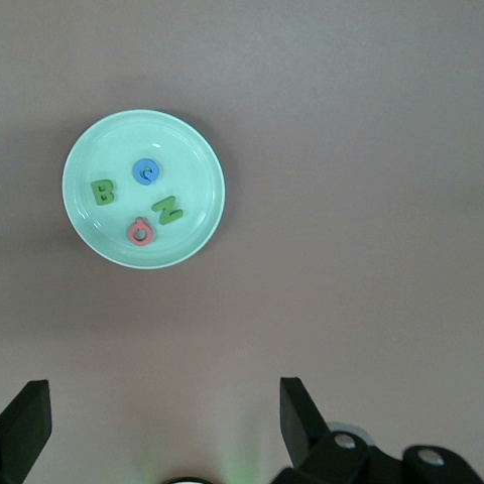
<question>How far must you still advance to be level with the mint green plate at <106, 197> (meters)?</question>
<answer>Approximately 0.352 meters.</answer>
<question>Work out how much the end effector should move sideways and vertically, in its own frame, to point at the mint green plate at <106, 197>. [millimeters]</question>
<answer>Move the gripper 95 millimeters left and 80 millimeters up.</answer>
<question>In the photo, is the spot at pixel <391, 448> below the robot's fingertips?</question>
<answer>Yes.</answer>
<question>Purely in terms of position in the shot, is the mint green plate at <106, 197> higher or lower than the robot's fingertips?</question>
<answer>The mint green plate at <106, 197> is higher in the shot.</answer>
